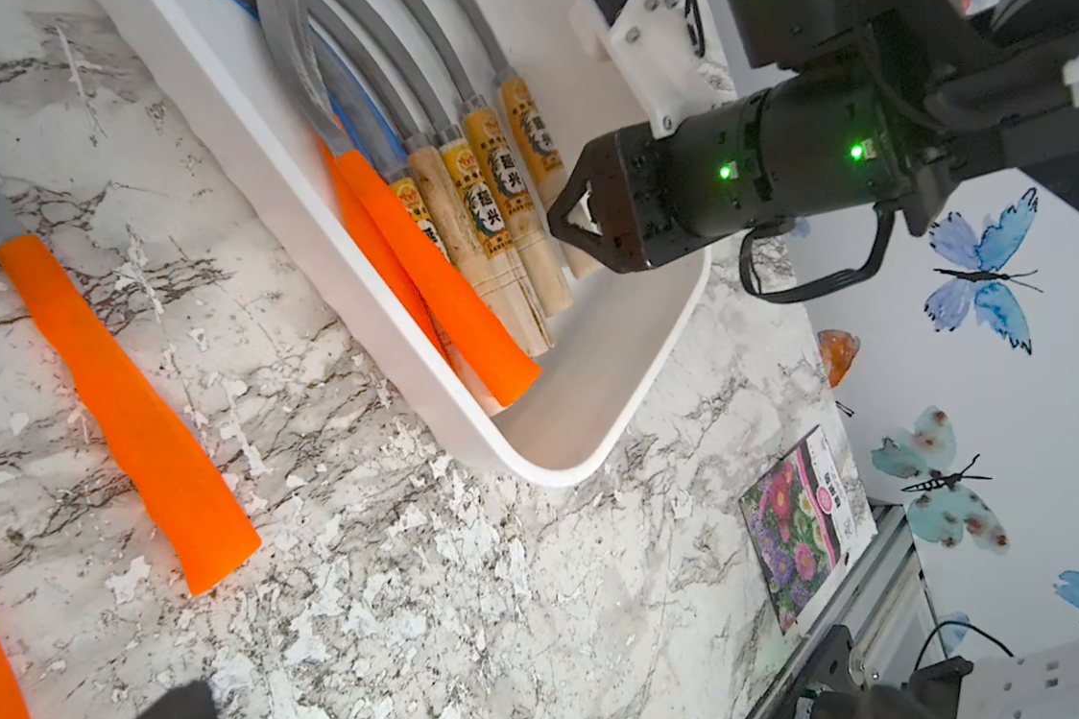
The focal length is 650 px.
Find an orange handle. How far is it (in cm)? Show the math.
Location: (182, 490)
Opposite edges: (35, 237), (230, 573)
Apparent span = √((230 - 35)² + (573 - 237)²) = 388 px
Physical span ≈ 14.4 cm
Depth = focal length · physical span / apparent span = 650 · 14.4 / 388 = 24.1 cm
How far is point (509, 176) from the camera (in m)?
0.399
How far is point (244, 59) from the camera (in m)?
0.323
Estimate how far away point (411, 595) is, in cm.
33.0
